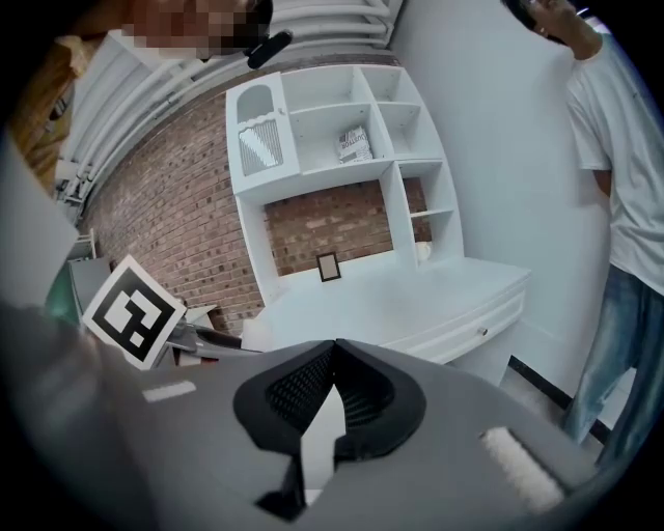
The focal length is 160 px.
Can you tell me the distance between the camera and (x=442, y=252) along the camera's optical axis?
77.9 cm

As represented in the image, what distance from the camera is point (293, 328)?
0.422 meters

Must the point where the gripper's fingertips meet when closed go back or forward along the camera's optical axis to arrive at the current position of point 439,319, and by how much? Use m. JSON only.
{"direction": "forward", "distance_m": 0.192}

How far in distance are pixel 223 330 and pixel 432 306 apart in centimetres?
129.6

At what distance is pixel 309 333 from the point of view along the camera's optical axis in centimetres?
38.0

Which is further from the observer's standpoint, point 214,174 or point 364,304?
point 214,174

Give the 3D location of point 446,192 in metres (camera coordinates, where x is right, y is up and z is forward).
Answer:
(0.552, 0.340, 0.631)

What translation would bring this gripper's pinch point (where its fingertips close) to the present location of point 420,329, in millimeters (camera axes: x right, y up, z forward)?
(194, -94, 190)

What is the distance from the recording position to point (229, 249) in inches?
34.91

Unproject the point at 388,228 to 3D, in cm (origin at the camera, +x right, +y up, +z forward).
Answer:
(33.5, 20.3, 92.1)

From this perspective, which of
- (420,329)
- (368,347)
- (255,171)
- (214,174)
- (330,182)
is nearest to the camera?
(368,347)

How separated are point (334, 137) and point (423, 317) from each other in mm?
958

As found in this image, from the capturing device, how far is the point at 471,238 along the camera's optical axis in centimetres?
82.7

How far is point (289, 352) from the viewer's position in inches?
3.24

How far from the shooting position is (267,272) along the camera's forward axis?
28.31 inches

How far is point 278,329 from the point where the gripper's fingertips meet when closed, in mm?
389

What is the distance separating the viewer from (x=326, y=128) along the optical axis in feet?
2.203

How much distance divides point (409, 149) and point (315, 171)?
64.2cm

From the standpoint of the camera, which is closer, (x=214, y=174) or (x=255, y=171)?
(x=255, y=171)

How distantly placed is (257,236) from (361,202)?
2.003 feet

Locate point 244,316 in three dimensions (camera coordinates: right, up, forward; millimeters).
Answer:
(-621, -383, 954)

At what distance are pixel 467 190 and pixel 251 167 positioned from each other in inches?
47.23

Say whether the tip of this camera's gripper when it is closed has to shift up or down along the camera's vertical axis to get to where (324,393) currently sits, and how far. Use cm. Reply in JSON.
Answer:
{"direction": "down", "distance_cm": 4.1}

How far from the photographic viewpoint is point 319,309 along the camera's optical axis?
1.688ft

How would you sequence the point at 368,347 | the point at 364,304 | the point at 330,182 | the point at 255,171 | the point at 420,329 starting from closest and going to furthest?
the point at 368,347 < the point at 420,329 < the point at 364,304 < the point at 255,171 < the point at 330,182

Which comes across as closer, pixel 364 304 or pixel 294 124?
pixel 364 304

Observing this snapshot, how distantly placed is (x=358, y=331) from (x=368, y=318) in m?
0.056
